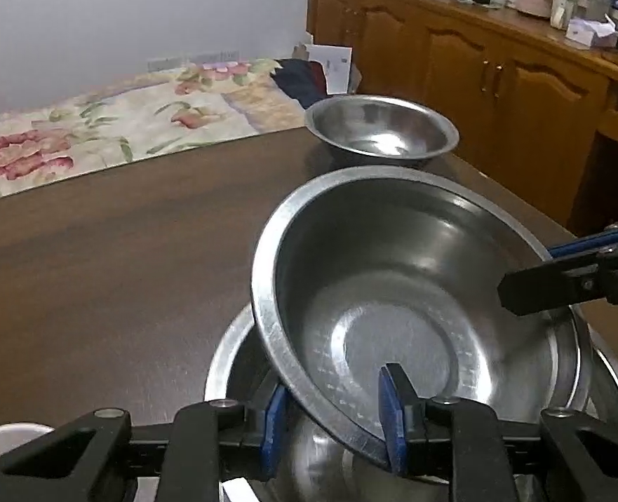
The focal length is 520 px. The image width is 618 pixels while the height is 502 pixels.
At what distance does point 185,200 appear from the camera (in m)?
0.39

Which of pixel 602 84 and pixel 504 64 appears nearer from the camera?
pixel 602 84

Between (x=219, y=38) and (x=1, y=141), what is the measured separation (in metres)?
1.29

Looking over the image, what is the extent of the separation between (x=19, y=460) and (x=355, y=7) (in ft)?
7.01

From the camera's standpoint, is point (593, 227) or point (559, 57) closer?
point (559, 57)

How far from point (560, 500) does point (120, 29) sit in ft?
7.29

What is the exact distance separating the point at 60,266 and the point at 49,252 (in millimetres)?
21

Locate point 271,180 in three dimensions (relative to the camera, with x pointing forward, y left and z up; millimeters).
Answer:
(423, 30, 57)

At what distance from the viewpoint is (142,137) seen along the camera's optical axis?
44.06 inches

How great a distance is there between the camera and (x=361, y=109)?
478 millimetres

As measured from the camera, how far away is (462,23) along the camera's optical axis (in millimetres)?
1478

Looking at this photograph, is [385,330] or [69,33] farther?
[69,33]

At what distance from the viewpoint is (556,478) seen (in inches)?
3.00

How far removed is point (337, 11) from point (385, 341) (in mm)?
2146

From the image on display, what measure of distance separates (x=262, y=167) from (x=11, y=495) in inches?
15.51

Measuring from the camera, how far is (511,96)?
1392mm

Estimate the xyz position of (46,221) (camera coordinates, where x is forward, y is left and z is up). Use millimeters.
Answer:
(363, 200, 23)

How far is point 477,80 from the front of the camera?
1494 millimetres

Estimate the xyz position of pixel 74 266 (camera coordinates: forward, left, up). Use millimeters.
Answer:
(323, 155, -10)

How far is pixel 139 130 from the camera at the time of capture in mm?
1145

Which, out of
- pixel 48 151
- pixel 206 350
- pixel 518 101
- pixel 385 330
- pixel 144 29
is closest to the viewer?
pixel 385 330

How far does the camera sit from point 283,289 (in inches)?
6.68

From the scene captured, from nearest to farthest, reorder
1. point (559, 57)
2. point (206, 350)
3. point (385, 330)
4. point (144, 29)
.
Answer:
point (385, 330), point (206, 350), point (559, 57), point (144, 29)
